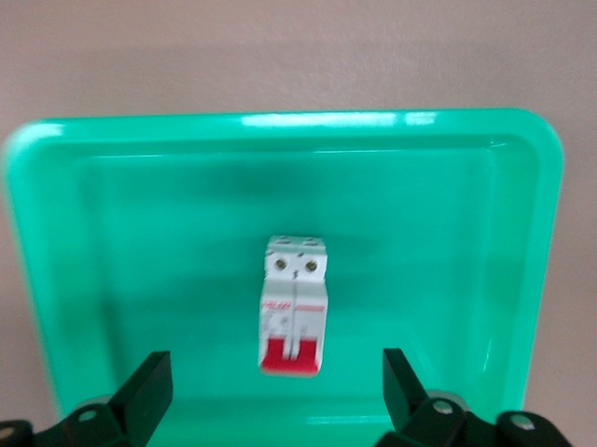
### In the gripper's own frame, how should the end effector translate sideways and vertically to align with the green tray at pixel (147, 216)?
9.3 centimetres left / 5.6 centimetres up

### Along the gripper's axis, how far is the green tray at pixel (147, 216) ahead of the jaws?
approx. 9.0 centimetres

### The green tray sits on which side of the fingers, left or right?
left

